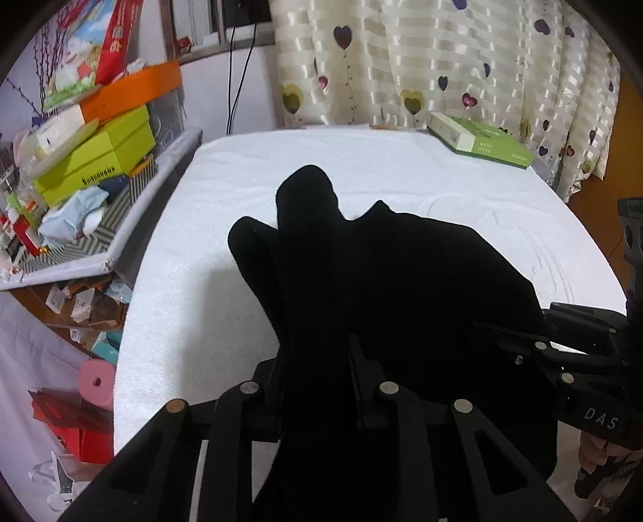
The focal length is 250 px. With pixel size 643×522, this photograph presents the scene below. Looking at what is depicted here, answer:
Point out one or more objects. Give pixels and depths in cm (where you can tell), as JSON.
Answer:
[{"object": "heart-patterned curtain", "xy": [442, 60]}, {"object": "black pants", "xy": [402, 281]}, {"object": "pink roll", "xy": [95, 382]}, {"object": "green box", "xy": [478, 145], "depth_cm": 34.6}, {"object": "white bed cover", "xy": [241, 201], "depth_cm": 26.3}]

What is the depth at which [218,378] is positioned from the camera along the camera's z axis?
0.15 meters

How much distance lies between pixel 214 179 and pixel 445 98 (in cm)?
60.3

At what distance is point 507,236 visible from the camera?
9.28 inches

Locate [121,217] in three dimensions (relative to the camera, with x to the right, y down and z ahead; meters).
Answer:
(-0.282, -0.085, 0.268)

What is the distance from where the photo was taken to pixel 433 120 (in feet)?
1.34

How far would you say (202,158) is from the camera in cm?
34.1

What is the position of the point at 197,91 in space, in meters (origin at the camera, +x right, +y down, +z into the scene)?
(-0.297, -0.461, 0.432)

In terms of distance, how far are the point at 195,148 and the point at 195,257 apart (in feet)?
1.51

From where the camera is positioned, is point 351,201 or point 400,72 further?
point 400,72

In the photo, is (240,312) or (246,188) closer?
(240,312)

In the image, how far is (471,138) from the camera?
13.36 inches

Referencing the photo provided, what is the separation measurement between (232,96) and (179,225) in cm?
44.8

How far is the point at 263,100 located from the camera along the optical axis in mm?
490

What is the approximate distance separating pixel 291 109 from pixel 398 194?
32.4cm

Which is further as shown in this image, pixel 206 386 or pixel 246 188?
pixel 246 188

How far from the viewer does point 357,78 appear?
1.331 ft

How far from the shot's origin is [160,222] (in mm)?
248
